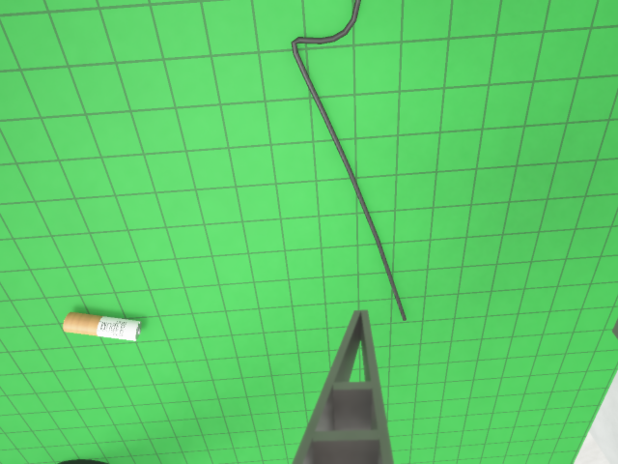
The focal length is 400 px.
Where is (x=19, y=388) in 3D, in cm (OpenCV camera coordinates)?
(-24.4, 13.2, 34.6)

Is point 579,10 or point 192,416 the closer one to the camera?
point 579,10

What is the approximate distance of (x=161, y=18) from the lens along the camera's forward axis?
20.4cm

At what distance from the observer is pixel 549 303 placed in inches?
12.02

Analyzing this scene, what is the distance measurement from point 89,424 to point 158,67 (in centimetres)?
33.1

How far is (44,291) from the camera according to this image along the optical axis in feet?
0.961

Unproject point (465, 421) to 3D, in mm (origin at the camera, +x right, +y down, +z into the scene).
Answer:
(153, 184, 382)

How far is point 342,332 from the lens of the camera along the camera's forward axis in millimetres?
318

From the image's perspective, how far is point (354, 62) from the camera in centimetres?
21.5

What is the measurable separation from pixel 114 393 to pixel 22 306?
10.8 centimetres

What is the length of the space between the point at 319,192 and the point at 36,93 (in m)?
0.167

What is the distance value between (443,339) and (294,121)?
21.5 cm

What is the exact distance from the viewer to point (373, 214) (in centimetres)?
26.3

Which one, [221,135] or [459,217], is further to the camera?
[459,217]

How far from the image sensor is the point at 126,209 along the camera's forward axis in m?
0.260

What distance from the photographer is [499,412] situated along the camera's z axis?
0.375 metres
